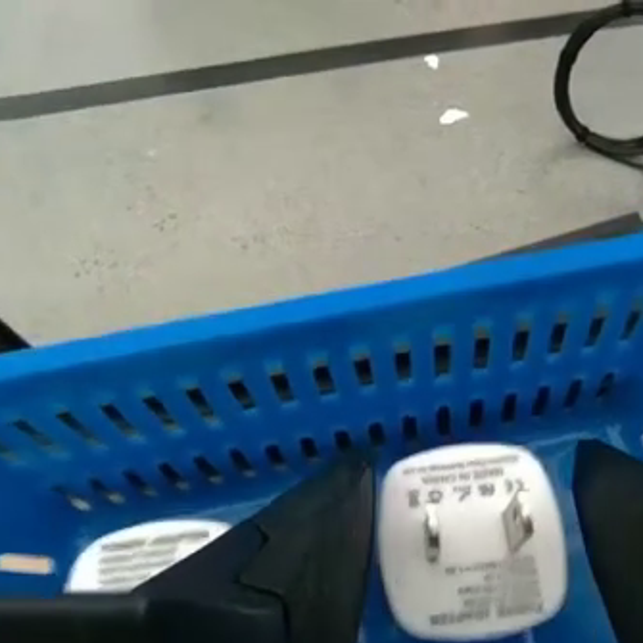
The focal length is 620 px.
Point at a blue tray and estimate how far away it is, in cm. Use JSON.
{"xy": [369, 346], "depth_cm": 10.1}
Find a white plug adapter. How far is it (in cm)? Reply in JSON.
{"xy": [455, 538], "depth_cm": 10.0}
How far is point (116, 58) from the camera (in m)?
1.367
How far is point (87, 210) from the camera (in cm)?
119.5
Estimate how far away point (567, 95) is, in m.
1.206
